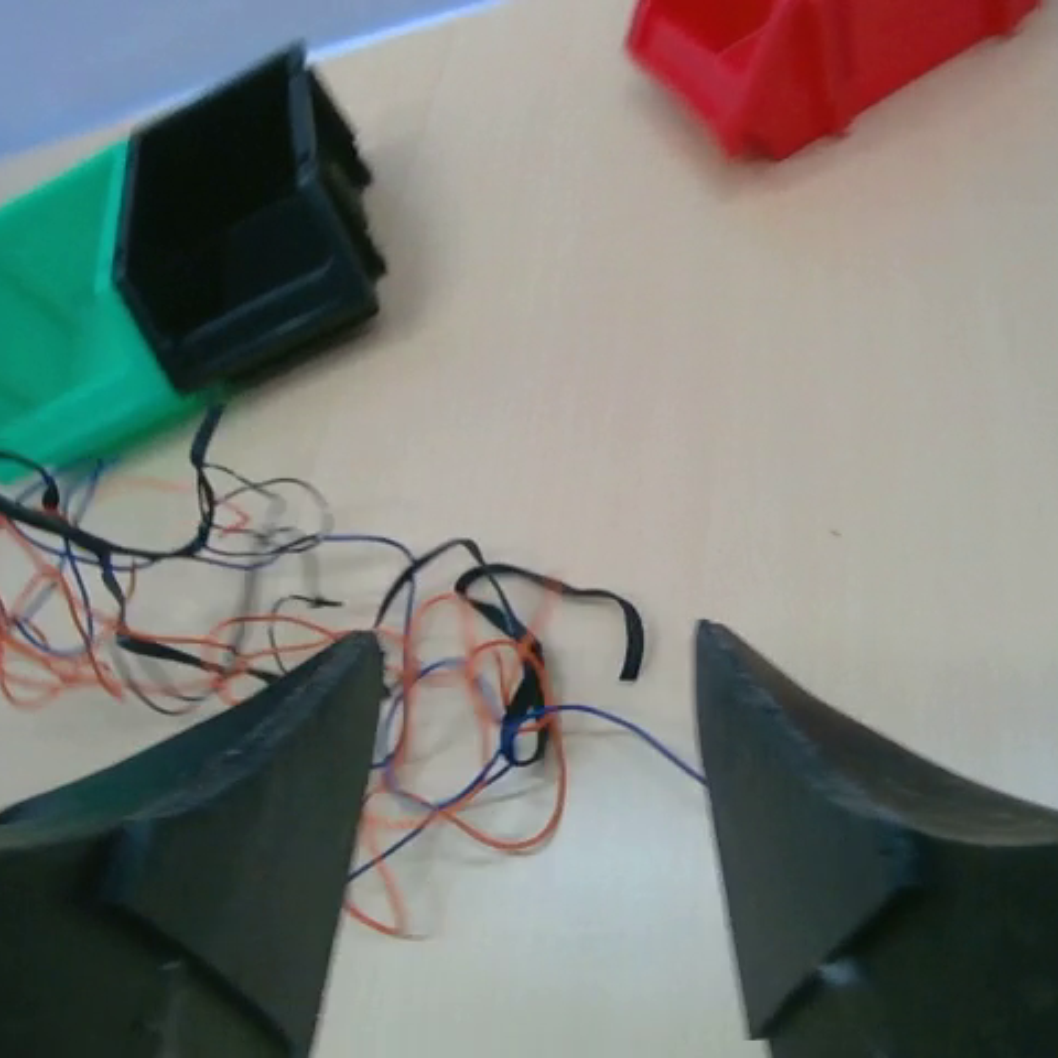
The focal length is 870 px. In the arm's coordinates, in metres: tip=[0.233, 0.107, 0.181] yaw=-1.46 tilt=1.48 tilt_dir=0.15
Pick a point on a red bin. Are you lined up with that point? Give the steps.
Red bin: pixel (774, 76)
Where the gripper would land if it went straight down: (749, 863)
Gap right in the picture ≈ 0.065 m
Gap up in the picture ≈ 0.308 m
Picture right, in the arm's axes = (cos(yaw), sin(yaw)) = (cos(-1.46), sin(-1.46)) = (0.111, -0.994)
Picture up, in the arm's axes = (-sin(yaw), cos(yaw)) = (0.994, 0.111)
Move = gap right * picture right + gap up * picture up = 0.065 * (0.111, -0.994) + 0.308 * (0.994, 0.111) = (0.313, -0.030) m
New position = tip + move = (0.233, 0.107) + (0.313, -0.030) = (0.546, 0.077) m
Distance to move = sqrt(0.313^2 + (-0.030)^2) = 0.314 m
Lined up (within 0.02 m)? 0.314 >= 0.02, so no
